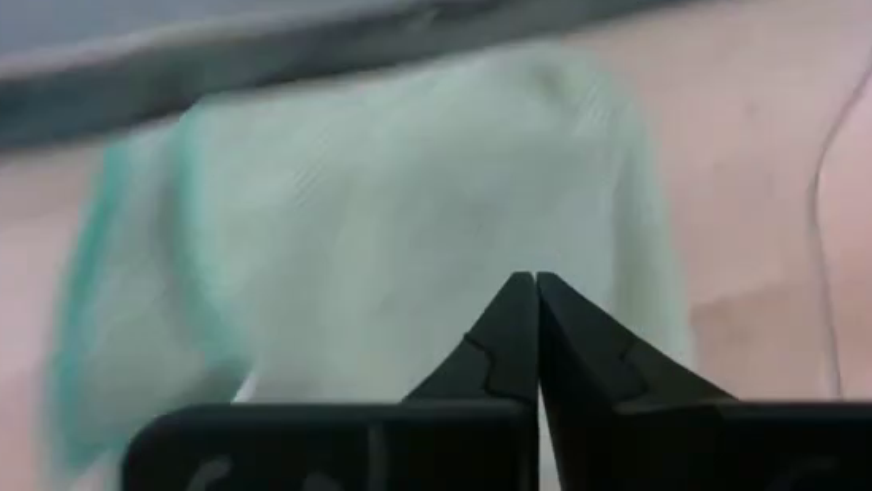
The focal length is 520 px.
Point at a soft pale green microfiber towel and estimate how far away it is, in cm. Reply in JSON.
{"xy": [320, 218], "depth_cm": 16.1}
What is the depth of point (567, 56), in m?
0.173
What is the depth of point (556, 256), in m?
0.171
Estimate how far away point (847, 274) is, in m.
0.195
